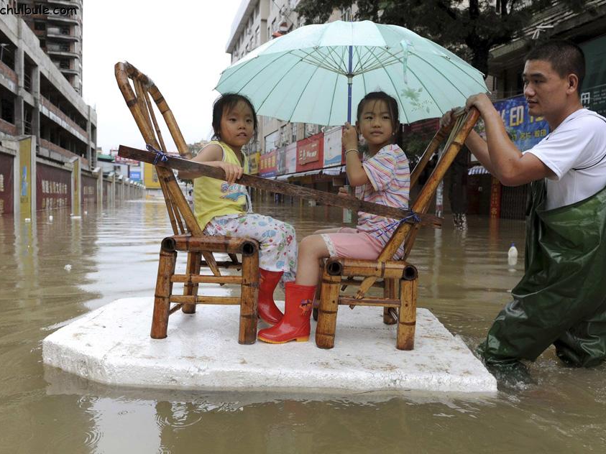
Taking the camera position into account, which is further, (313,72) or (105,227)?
(105,227)

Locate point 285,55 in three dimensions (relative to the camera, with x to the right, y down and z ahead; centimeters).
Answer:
(-12, -118, 328)

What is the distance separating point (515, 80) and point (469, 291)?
1545cm

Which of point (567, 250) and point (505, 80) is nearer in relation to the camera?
point (567, 250)

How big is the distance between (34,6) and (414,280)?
58890 mm

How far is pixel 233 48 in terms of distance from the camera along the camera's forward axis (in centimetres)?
6194

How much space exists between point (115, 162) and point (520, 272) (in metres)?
82.4

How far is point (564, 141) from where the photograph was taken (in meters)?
1.95

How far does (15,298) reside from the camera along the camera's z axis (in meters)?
3.86

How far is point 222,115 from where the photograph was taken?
2.67 m

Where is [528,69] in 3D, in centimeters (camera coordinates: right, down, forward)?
(103, -72, 213)

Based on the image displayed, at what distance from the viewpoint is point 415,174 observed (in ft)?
9.46

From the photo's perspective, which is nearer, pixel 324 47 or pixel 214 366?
pixel 214 366

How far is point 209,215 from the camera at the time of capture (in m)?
2.61

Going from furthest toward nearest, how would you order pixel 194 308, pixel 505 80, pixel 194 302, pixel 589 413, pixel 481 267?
1. pixel 505 80
2. pixel 481 267
3. pixel 194 308
4. pixel 194 302
5. pixel 589 413

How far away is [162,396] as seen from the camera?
1.97m

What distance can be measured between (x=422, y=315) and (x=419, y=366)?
931mm

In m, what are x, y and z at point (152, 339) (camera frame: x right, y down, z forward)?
(-0.75, 0.56, 2.37)

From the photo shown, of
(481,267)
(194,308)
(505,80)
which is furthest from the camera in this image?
(505,80)

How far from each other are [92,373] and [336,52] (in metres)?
2.53

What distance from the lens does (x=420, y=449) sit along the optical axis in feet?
5.11

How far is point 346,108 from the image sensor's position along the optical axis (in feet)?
11.5

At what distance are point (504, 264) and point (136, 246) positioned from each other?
5.58m
